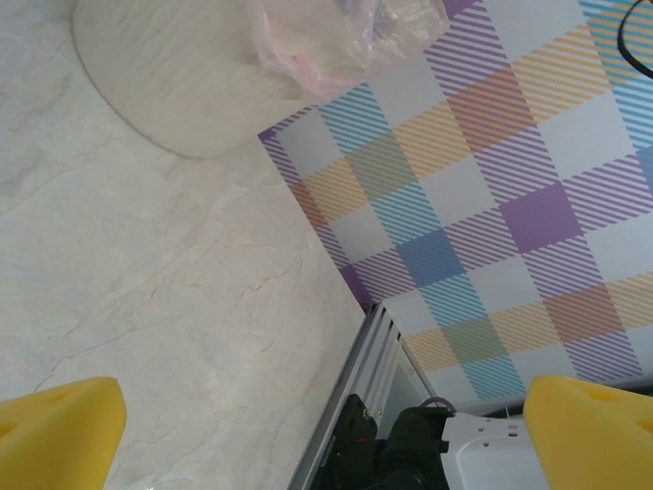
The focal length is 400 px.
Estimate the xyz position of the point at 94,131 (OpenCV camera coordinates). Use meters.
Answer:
(-0.215, -0.109, 0.377)

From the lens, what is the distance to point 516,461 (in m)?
0.357

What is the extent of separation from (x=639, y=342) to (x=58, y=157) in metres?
0.805

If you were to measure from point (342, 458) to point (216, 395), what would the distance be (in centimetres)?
17.9

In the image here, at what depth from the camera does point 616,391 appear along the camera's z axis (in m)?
0.079

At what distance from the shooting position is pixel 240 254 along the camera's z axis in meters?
0.482

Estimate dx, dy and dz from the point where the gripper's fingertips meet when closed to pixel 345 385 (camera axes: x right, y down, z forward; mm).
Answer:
(33, 157, 462)

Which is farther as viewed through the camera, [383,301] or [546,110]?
[383,301]

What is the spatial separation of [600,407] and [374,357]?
60.0 cm

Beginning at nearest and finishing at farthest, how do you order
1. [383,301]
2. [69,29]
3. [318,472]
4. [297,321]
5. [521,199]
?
[69,29]
[318,472]
[297,321]
[521,199]
[383,301]

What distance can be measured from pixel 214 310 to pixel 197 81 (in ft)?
0.739

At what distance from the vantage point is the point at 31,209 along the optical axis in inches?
12.11

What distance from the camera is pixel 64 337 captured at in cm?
29.6

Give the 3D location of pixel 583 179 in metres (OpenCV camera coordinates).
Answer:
(0.361, -0.092, 0.545)

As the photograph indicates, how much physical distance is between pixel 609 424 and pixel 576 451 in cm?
1.2

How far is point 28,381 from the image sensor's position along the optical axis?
269 mm

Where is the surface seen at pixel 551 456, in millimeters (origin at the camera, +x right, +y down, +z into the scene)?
(49, 45, 84)

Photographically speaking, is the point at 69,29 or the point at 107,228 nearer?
the point at 107,228

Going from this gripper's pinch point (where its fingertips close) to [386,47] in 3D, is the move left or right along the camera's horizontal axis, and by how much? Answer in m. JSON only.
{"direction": "right", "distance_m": 0.053}

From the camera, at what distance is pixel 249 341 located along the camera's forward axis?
44.3cm

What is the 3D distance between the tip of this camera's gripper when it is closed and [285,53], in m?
0.294

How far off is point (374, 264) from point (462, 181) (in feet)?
0.686

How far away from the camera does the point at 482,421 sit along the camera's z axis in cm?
40.8

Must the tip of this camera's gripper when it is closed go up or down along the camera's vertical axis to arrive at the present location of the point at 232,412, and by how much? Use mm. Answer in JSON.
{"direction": "down", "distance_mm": 128}

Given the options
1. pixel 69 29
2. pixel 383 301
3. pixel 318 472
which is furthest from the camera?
pixel 383 301

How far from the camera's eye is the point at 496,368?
2.377ft
